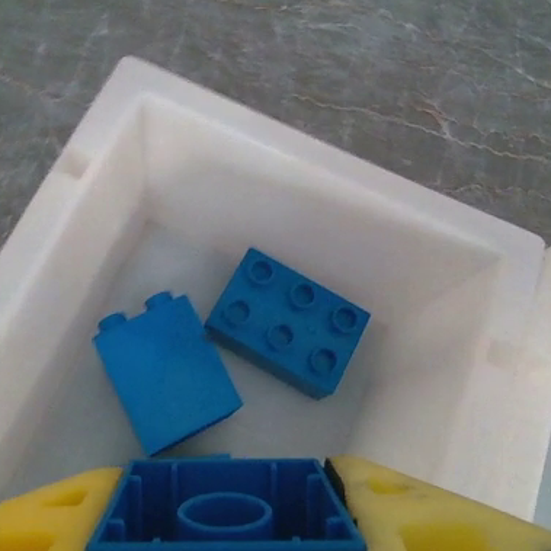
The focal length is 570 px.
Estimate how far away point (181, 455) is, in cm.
19.1
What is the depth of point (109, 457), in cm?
18.9
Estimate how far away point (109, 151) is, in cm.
14.2
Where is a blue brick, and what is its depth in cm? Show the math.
Position in the image: (274, 316)
Endpoints: (226, 289), (349, 360)
Apparent size = sqrt((349 - 226)^2 + (360 - 289)^2) = 142 px
Real size ≈ 4.7 cm
Distance from the camera = focal length * real size / apparent size = 570 * 4.7 / 142 = 18.9 cm
